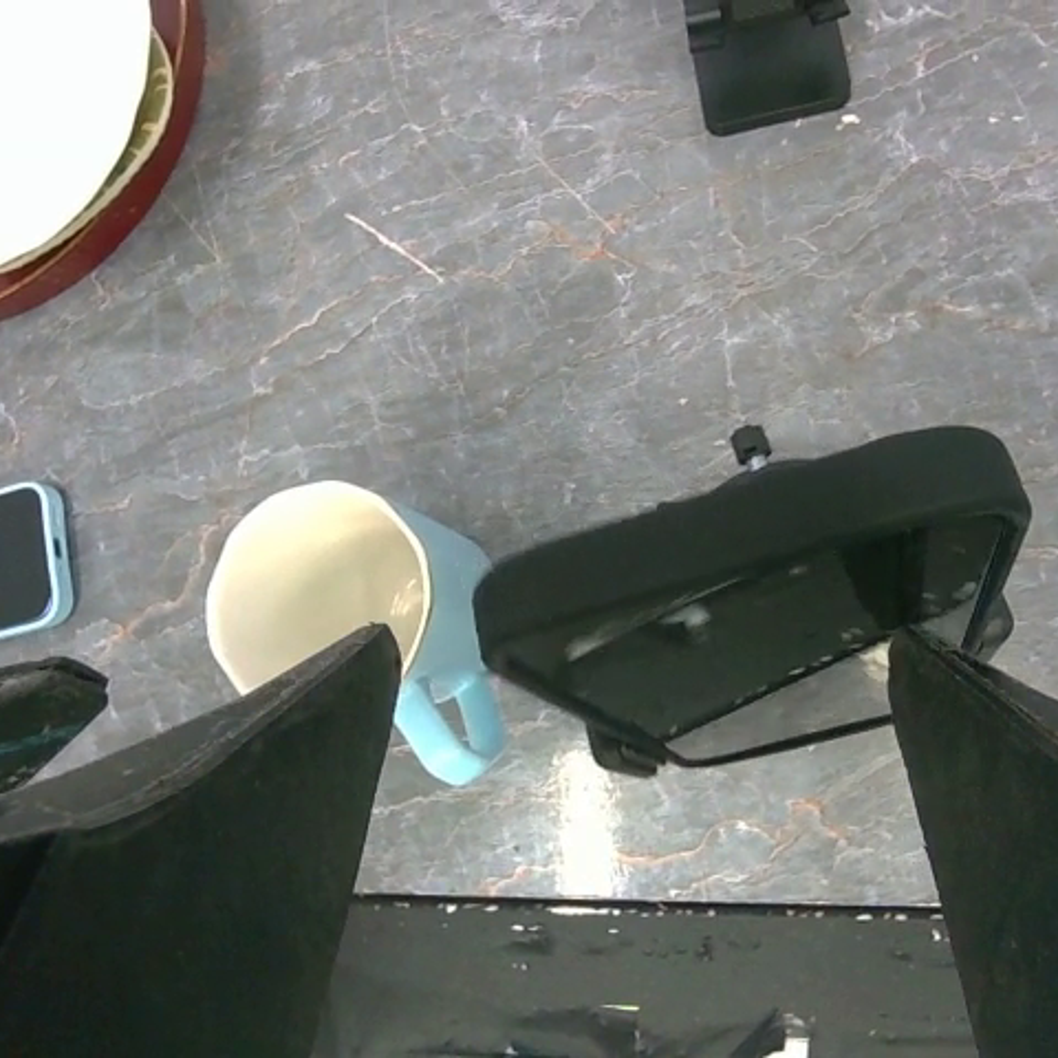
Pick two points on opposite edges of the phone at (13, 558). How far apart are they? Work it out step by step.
Actual size ~ 7.8 cm
Edges: (13, 486), (13, 638)
Apparent size = 638 - 486 = 152 px
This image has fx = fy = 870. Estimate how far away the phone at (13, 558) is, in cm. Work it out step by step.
Depth = focal length * actual size / apparent size = 870 * 7.8 / 152 = 44.6 cm
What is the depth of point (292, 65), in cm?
46.5
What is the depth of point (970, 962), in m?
0.113
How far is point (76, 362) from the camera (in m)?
0.458
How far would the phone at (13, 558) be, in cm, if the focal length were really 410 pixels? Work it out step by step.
Depth = focal length * actual size / apparent size = 410 * 7.8 / 152 = 21.0 cm
